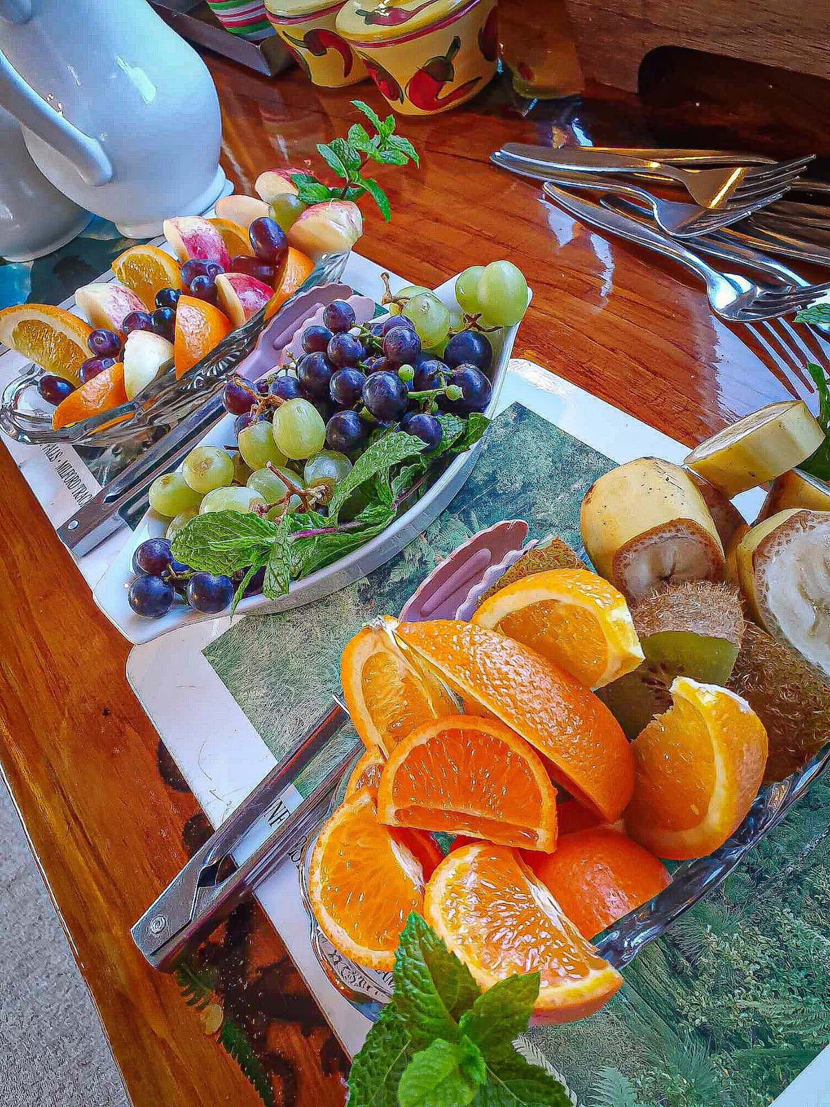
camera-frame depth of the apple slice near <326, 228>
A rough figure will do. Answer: 50 cm
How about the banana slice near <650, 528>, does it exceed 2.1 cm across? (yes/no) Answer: yes
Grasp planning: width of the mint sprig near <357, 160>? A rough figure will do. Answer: 5 cm
